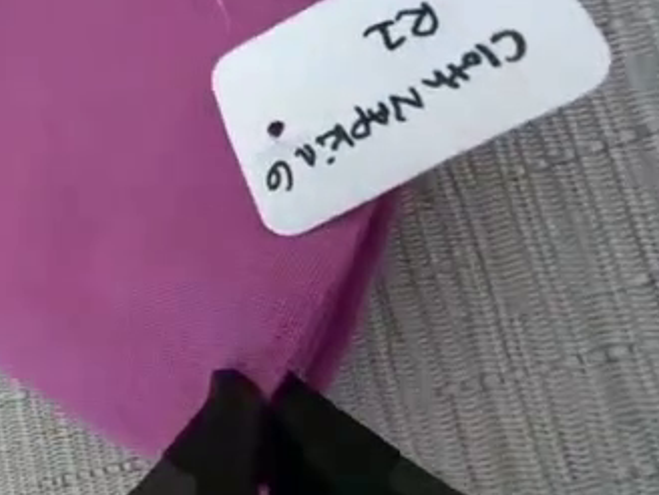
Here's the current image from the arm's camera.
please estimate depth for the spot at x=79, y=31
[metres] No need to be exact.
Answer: About 0.15m from the camera.
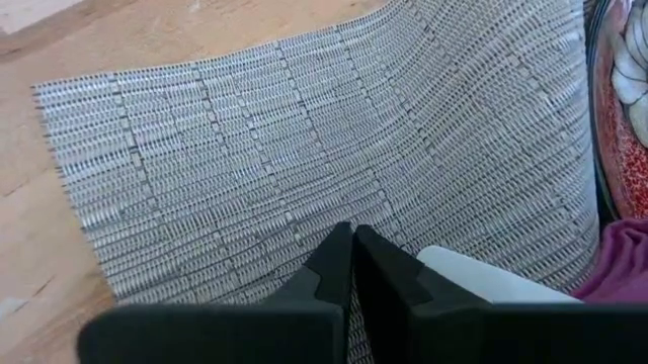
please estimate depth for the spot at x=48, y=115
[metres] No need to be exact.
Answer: About 0.09m from the camera.
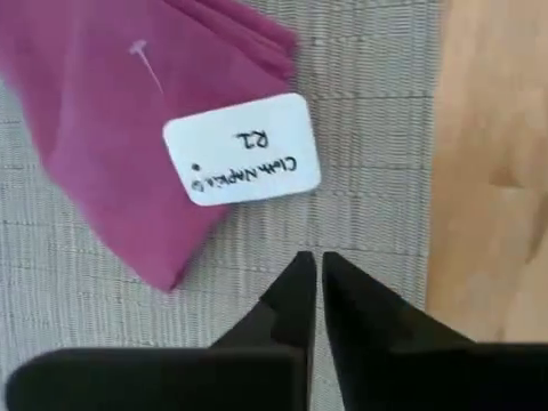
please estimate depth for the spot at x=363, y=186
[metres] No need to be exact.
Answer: About 0.13m from the camera.
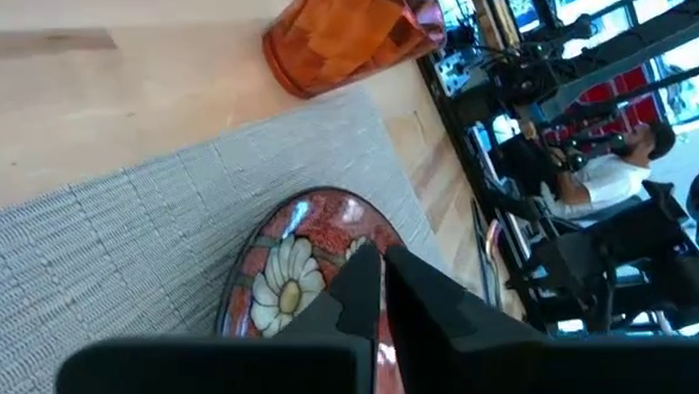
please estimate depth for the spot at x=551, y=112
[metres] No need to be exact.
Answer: About 0.53m from the camera.
